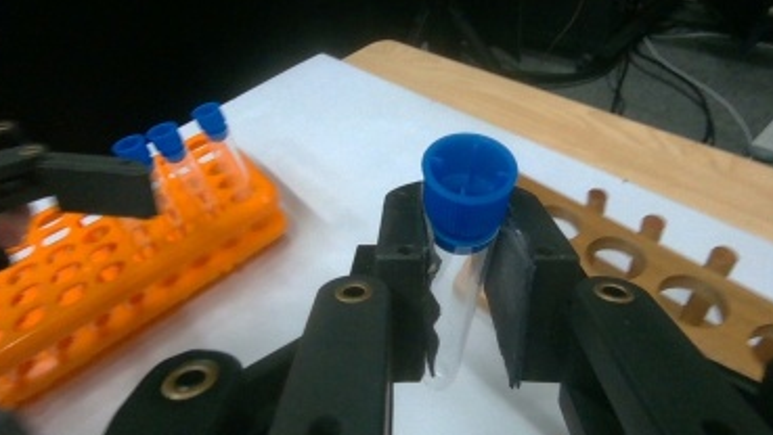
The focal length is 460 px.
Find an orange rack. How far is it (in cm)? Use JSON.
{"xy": [105, 270], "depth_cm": 28.3}
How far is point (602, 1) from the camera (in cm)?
138.7
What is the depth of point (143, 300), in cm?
29.1
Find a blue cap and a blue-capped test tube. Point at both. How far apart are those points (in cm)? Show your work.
Blue cap: pixel (470, 166), depth ≈ 7.5 cm
Blue-capped test tube: pixel (208, 113), depth ≈ 26.3 cm
Offset across the image ≈ 13.5 cm
Depth offset = 26.3 − 7.5 = 18.8 cm
Straight-line distance = √(offset across the image² + depth offset²) = √(13.5² + 18.8²) = 23.1 cm
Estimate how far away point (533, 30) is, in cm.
153.0
